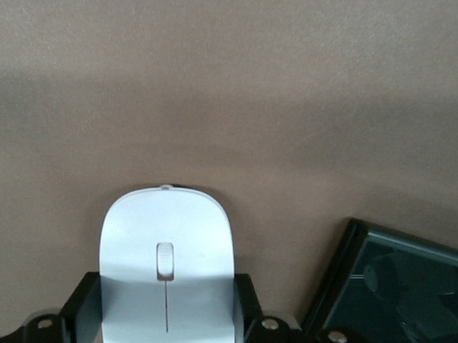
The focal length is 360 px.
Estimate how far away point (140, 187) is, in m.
0.157
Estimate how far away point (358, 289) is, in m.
0.153
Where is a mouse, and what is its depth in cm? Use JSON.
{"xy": [166, 244], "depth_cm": 14.3}
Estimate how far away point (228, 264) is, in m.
0.144
